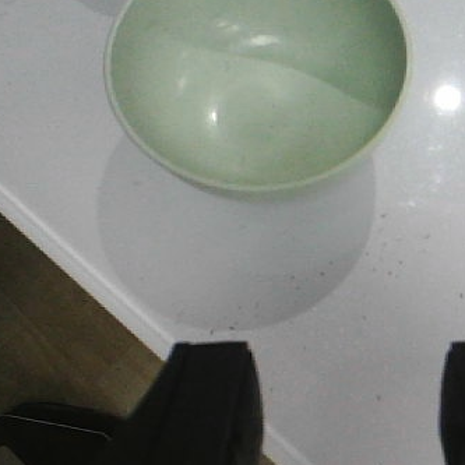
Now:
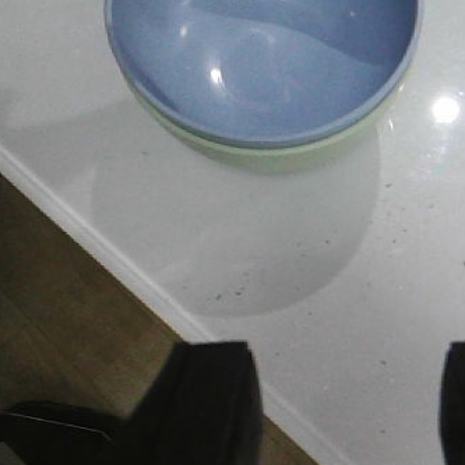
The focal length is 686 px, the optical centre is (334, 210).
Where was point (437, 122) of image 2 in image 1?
[432, 149]
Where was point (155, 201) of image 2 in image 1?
[154, 235]
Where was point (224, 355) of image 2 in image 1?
on the gripper
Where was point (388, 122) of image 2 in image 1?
[384, 151]
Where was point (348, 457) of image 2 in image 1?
out of view
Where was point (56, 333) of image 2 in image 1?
[57, 333]
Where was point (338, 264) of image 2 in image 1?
[334, 297]
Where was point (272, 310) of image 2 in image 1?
[270, 344]
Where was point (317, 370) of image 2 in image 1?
[314, 404]
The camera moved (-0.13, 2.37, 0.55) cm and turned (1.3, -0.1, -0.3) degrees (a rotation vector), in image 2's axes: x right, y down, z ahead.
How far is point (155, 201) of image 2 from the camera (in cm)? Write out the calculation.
Same point in image 1: (154, 235)
Lens distortion: small
Without the rotation = (154, 235) rotated by (-1.3, 0.1, 0.3) degrees = (155, 250)
Parallax in y = 250 - 201 = 49 px
Pixels from centre = 250 - 210 = 40 px
Depth = (focal length * move down - pixels from centre * move ahead) / parallax = (686 * 2.37 - 40 * 0.55) / 49 = (1625.82 - 22) / 49 = 1603.82 / 49 = 32.7 cm
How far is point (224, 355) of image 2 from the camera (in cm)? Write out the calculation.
Same point in image 1: it moves with the camera, so can't triangulate
Depth by eye ~ 10.4 cm
